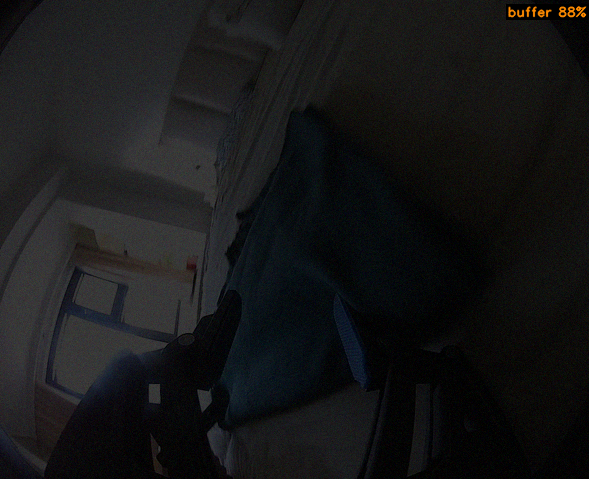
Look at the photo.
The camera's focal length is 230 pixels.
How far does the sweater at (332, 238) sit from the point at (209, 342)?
~0.10 m
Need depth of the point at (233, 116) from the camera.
~1.31 m
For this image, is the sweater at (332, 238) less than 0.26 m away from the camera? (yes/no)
Yes
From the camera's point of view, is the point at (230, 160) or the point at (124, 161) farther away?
The point at (124, 161)
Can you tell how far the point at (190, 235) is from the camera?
~2.25 m
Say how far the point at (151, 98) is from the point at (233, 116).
~0.97 m
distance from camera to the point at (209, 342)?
~0.08 m
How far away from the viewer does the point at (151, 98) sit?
~1.46 m
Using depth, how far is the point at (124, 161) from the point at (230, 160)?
~1.67 m
